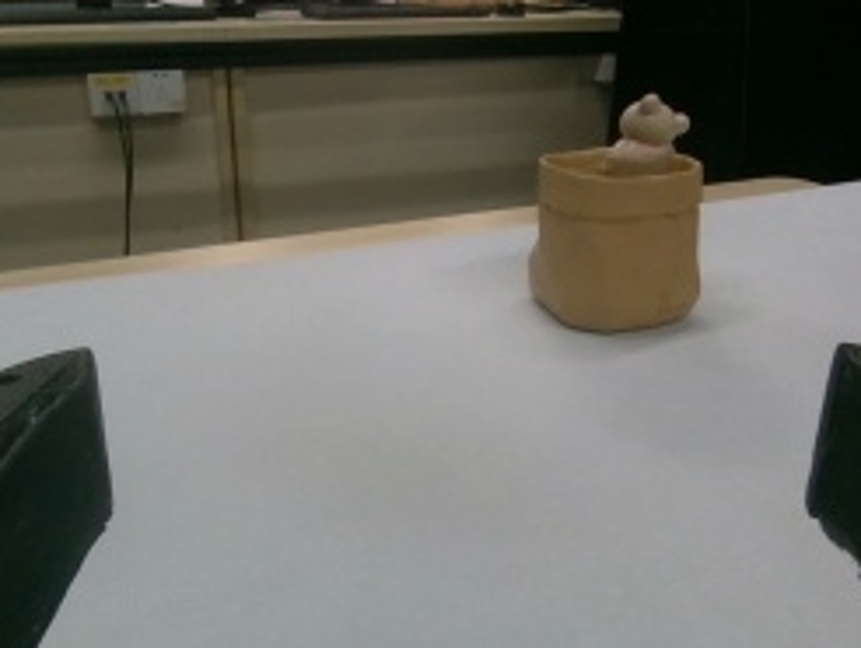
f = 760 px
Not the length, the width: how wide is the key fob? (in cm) Not found.
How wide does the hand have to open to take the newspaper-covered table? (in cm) Not found.
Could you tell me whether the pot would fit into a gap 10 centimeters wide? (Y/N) Y.
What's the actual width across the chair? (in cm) No chair visible.
